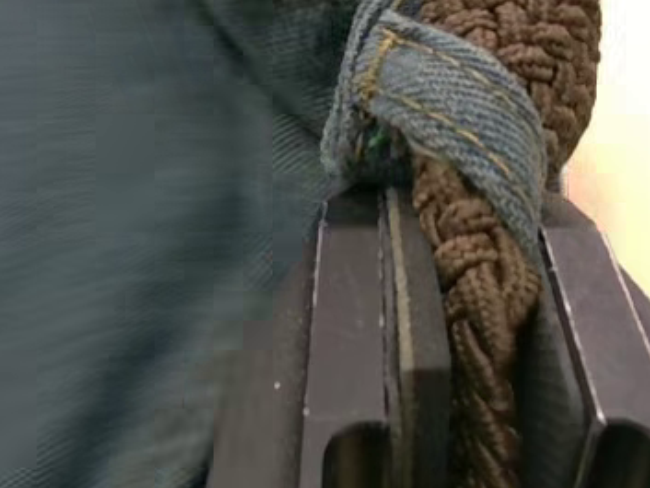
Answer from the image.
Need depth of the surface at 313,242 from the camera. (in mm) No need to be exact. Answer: 71mm from the camera.
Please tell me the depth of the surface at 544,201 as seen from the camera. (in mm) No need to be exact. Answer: That's 75mm.
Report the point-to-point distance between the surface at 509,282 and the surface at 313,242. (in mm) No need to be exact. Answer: 19mm
